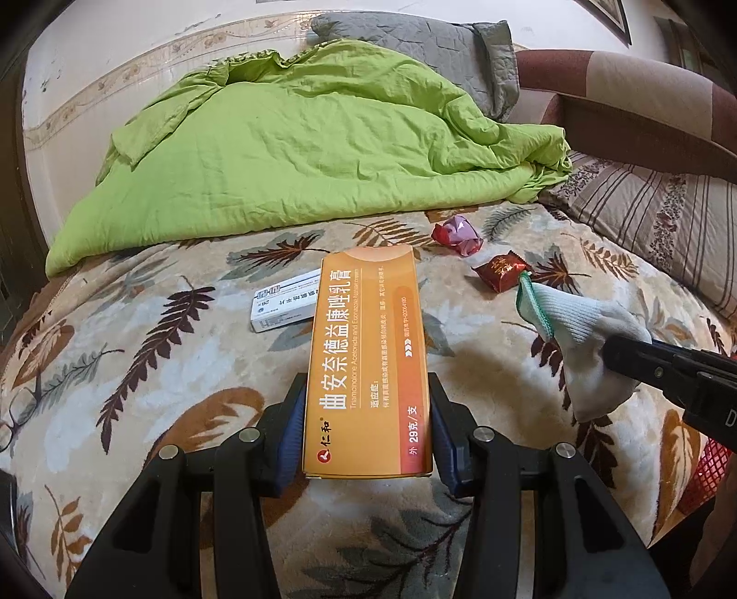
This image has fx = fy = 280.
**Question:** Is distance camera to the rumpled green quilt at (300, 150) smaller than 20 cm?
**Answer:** No.

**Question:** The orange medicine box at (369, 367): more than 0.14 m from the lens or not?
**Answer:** No.

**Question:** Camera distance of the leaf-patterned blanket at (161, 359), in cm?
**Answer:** I'd say 21.3 cm.

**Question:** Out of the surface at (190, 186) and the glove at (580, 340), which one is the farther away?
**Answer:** The surface at (190, 186) is farther.

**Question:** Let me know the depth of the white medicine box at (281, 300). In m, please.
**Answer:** The white medicine box at (281, 300) sits about 0.257 m away.

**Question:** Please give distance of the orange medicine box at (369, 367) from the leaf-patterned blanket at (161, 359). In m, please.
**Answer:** It's about 0.224 m.

